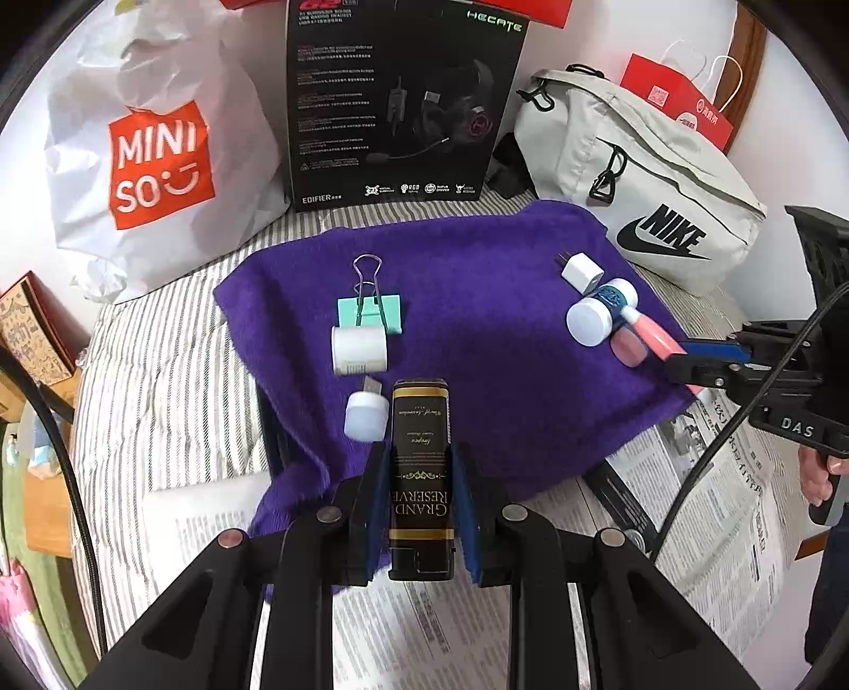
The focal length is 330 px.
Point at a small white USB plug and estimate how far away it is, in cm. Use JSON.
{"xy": [365, 413], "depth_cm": 16.6}
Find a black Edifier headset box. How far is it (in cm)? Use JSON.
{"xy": [398, 101], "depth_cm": 21.6}
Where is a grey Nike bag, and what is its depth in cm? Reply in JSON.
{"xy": [648, 175], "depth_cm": 23.7}
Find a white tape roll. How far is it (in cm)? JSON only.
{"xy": [360, 351], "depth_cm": 18.0}
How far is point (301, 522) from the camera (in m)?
0.072
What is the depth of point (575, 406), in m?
0.207
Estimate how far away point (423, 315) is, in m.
0.231
